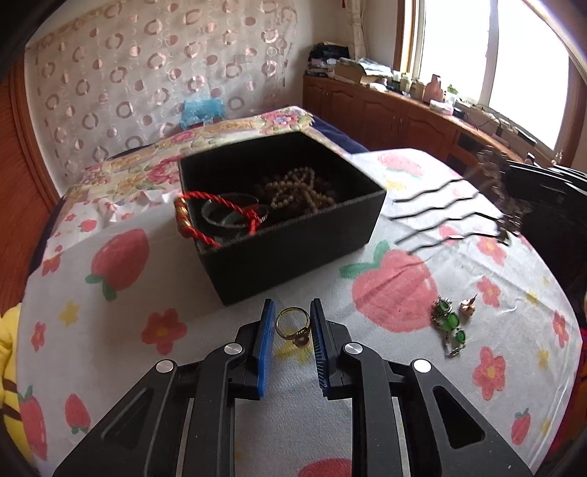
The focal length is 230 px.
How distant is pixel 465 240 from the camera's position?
0.643 feet

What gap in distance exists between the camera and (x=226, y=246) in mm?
107

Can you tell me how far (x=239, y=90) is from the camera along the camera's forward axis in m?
1.536

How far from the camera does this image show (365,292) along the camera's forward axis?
0.157 meters

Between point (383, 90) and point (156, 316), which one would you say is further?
point (383, 90)

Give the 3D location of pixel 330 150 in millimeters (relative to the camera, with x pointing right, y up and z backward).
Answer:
(33, 86, -182)

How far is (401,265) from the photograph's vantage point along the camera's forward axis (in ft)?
0.570

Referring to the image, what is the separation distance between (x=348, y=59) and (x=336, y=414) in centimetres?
189.3

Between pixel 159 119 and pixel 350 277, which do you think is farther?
pixel 159 119

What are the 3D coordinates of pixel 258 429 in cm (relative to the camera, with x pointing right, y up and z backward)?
(-1.9, -10.0, -9.6)

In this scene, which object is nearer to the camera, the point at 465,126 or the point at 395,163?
the point at 395,163

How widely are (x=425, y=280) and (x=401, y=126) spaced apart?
1.392m

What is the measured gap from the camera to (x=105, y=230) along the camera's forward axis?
0.194 m

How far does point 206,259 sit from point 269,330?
46 mm

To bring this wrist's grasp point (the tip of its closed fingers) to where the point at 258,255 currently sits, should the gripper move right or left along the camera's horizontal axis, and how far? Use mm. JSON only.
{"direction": "left", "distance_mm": 19}

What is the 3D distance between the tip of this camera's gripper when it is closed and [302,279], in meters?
0.037

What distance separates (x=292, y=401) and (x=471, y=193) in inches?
14.62

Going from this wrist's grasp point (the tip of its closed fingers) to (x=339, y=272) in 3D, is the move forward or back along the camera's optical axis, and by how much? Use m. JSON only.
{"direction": "forward", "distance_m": 0.038}

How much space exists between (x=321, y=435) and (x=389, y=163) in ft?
1.094

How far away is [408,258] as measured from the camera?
17.8 centimetres

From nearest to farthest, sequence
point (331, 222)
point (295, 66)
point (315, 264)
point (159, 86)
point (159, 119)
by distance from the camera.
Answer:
point (331, 222) → point (315, 264) → point (159, 86) → point (159, 119) → point (295, 66)

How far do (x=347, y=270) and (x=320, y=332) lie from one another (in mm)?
87

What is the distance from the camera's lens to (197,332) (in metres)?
0.133

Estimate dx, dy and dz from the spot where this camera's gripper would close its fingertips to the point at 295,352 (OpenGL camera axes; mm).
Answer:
(2, -28, 2)

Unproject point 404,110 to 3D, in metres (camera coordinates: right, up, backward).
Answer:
(0.681, 0.852, -1.072)

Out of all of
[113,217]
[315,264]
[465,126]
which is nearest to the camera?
[315,264]

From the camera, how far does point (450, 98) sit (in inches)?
37.91
